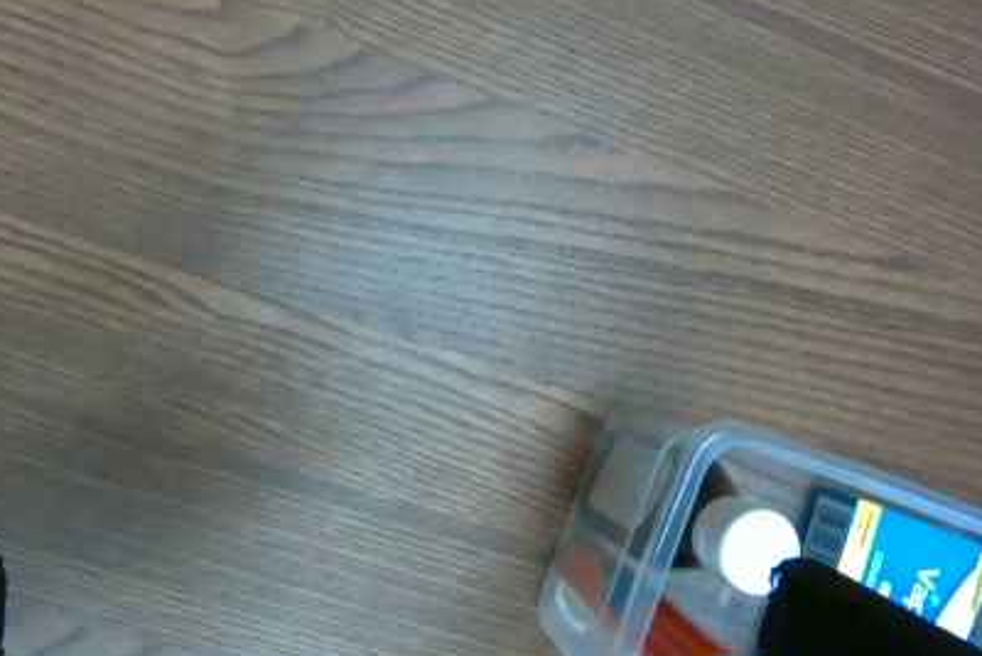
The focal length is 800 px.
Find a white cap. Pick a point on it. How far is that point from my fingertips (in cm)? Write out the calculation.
Where the fingertips would meet: at (373, 587), depth ~ 9.5 cm
White cap: at (747, 536), depth ~ 27.1 cm
Ahead = object depth - fingertip depth = 27.1 - 9.5 = 17.6 cm
Right of the fingertips ~ 12.6 cm
Down from the fingertips ~ 4.5 cm
Straight-line distance = sqrt(ahead**2 + right**2 + down**2) = sqrt(17.6**2 + 12.6**2 + 4.5**2) = 22.1 cm
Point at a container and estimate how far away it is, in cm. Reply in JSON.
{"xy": [632, 539], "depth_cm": 32.0}
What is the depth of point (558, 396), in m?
0.379
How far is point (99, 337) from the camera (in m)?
0.346
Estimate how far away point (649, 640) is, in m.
0.292
